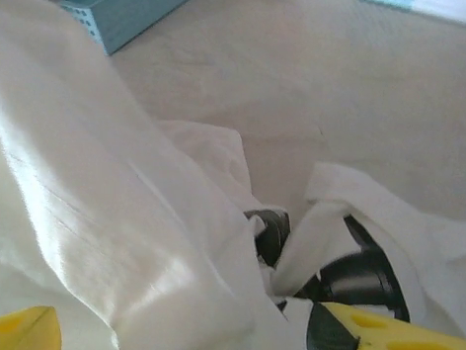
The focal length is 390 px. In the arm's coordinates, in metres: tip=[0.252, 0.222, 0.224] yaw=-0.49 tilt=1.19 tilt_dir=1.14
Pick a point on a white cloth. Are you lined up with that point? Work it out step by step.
White cloth: at (94, 221)
Spot straight below the gripper: below the image
Gap right in the image ≈ -0.021 m
Gap up in the image ≈ 0.024 m
Image right, in the arm's axes = (cos(yaw), sin(yaw)) = (cos(-0.49), sin(-0.49)) = (0.882, -0.471)
Image up, in the arm's axes = (-sin(yaw), cos(yaw)) = (0.471, 0.882)
Move = gap right * image right + gap up * image up = -0.021 * (0.882, -0.471) + 0.024 * (0.471, 0.882) = (-0.007, 0.031) m
Goal = tip + move = (0.252, 0.222) + (-0.007, 0.031) = (0.245, 0.253) m
Distance to move = sqrt((-0.007)^2 + 0.031^2) = 0.032 m
Lined up (within 0.02 m)? 0.032 >= 0.02, so no
